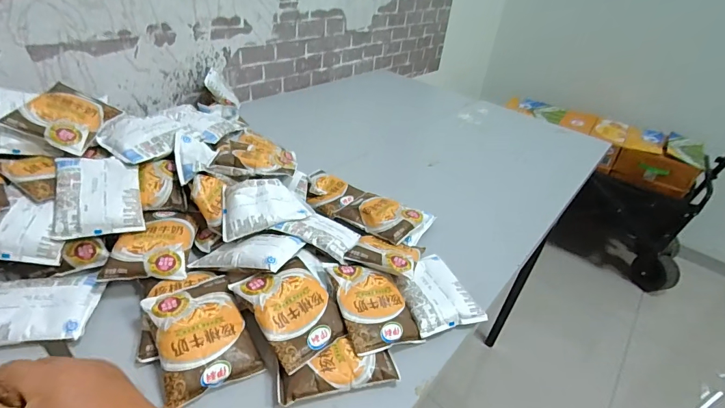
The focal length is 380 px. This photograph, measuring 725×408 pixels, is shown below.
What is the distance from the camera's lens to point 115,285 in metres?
0.486

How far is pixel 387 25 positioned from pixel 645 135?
1.203 meters

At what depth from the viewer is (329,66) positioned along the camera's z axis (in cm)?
121.3

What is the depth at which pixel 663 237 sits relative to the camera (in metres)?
1.451

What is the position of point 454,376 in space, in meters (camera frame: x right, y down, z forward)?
(0.333, 0.622, 1.382)

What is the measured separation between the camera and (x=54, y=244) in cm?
46.2

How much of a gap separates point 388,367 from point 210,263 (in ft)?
0.828

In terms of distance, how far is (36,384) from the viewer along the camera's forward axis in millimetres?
271

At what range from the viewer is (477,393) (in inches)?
56.16

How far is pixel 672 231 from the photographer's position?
4.661ft

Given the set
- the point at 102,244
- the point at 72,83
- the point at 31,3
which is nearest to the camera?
the point at 102,244

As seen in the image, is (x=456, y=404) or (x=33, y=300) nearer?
(x=33, y=300)

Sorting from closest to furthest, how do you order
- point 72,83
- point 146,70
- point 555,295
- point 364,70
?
1. point 72,83
2. point 146,70
3. point 364,70
4. point 555,295

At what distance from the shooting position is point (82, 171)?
516mm

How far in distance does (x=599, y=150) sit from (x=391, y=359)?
902mm

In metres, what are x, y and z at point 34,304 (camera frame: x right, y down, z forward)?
(-0.370, 0.113, 0.431)

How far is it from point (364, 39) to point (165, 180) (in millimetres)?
940

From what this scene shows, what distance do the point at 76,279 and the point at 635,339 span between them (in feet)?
5.693

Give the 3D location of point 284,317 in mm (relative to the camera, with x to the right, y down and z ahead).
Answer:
(-88, 129, 431)

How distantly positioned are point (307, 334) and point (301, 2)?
92.0cm

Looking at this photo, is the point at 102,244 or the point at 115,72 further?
the point at 115,72

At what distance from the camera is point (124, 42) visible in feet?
2.469

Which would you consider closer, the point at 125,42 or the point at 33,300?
the point at 33,300
